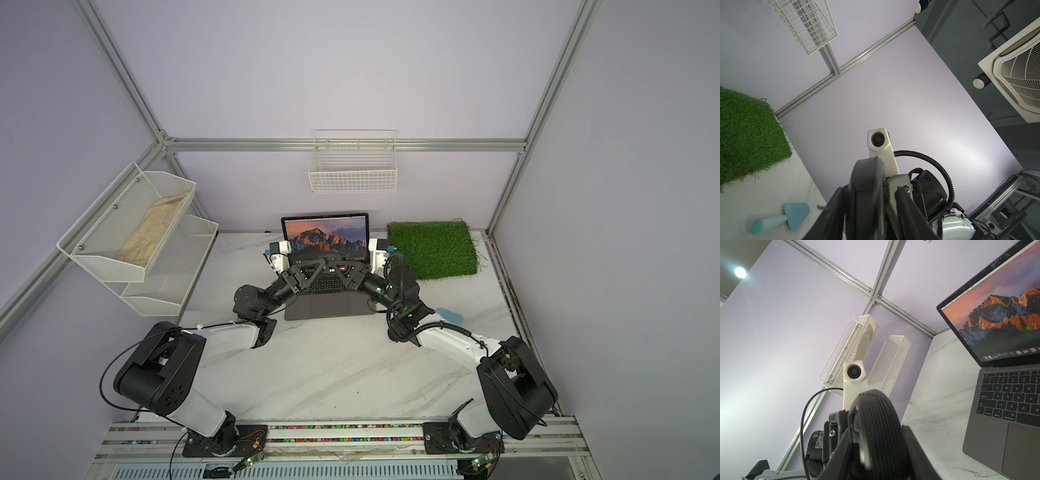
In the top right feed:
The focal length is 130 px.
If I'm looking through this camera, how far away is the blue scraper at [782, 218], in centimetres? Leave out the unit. 35
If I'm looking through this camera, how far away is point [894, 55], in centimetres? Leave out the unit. 80
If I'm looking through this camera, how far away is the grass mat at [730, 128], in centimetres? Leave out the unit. 35
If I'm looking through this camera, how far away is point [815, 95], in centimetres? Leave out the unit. 75
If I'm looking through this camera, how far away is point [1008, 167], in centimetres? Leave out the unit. 79
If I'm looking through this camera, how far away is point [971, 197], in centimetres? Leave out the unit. 76
